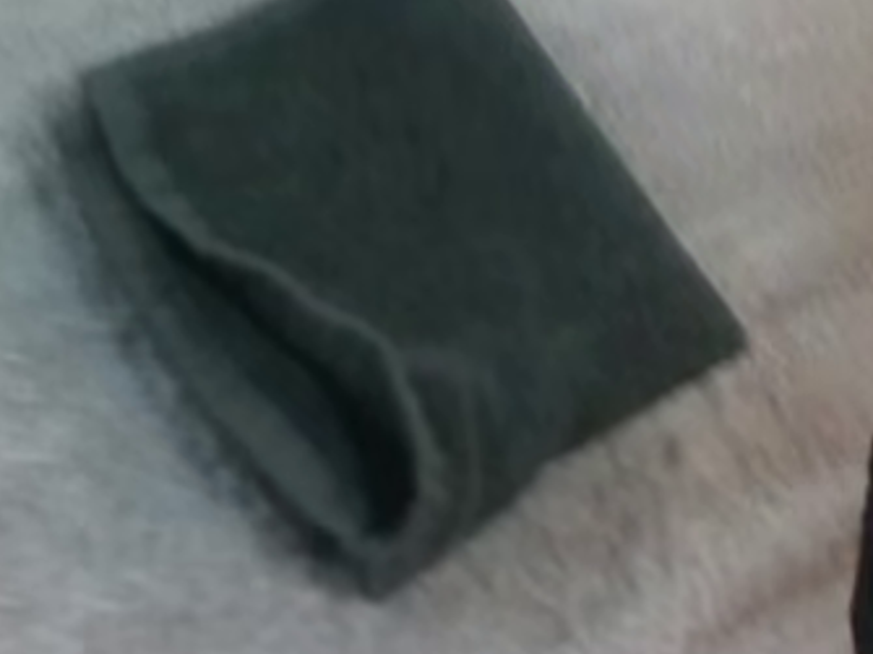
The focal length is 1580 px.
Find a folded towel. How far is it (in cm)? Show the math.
Pixel: (394, 233)
Edge pixels: (228, 21), (539, 471)
Span in pixels = √((539 − 228)² + (471 − 21)²) = 547 px
Real span ≈ 13.0 cm
Depth = focal length × real span ÷ span in pixels = 1580 × 13.0 ÷ 547 = 37.6 cm
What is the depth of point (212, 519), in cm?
34.1
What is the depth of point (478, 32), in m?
0.409
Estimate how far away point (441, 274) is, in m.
0.382
